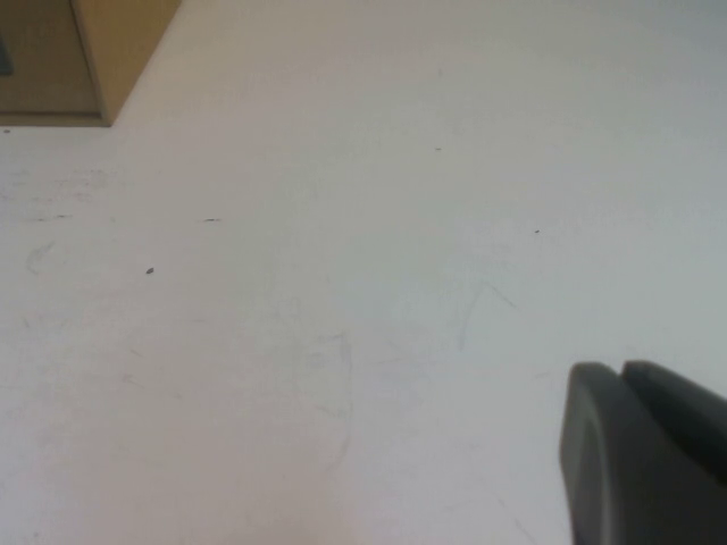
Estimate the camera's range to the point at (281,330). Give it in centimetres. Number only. 30.4
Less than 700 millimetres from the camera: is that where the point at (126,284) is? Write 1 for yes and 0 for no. 1
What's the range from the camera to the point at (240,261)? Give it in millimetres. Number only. 339
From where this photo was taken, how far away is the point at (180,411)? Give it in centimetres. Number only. 27.2
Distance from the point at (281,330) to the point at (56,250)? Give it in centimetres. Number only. 13.0
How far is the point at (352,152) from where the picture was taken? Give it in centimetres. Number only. 41.3
